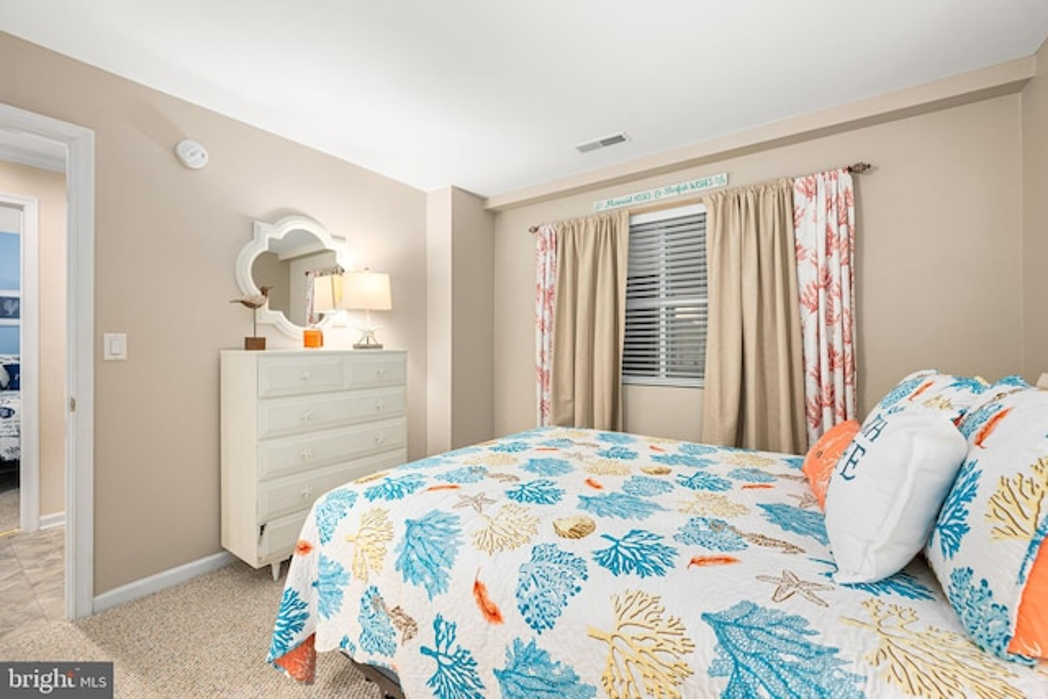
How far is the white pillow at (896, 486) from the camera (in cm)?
93.2
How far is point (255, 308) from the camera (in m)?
2.553
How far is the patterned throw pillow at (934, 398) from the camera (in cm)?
141.5
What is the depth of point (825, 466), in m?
1.587
